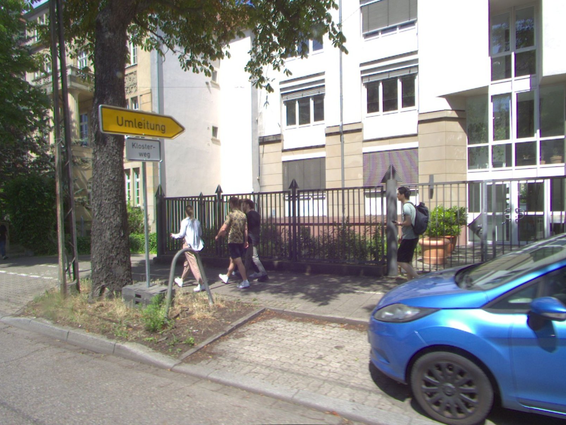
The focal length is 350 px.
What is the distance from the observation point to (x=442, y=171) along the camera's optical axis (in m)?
12.4

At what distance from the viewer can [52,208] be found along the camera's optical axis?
14.9 metres

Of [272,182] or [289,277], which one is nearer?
[289,277]

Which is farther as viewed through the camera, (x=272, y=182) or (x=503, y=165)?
(x=272, y=182)

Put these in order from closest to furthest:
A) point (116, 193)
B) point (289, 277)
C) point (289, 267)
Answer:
point (116, 193) < point (289, 277) < point (289, 267)

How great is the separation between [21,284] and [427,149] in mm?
13029

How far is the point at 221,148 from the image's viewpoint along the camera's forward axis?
25.3m

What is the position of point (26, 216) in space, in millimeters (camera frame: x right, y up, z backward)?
(-10471, -169, -14515)

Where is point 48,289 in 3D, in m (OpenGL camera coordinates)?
(-5.18, -1.64, -7.83)

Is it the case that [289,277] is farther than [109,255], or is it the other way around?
[289,277]

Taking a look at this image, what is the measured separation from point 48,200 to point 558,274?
17065 mm

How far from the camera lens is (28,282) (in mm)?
8926

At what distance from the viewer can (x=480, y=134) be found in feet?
44.1

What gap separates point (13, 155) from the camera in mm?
17102

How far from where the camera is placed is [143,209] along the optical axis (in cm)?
2057

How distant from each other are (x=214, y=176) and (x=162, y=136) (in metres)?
19.3

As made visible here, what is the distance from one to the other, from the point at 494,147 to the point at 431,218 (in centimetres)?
938

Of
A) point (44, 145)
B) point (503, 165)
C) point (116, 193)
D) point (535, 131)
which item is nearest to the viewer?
point (116, 193)

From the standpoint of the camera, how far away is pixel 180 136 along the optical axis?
598 cm

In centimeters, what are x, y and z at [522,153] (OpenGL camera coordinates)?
(991, 232, -1409)

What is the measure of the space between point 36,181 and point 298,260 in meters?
12.1

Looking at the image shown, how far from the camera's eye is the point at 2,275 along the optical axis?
1020cm

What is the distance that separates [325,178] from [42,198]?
11.8m
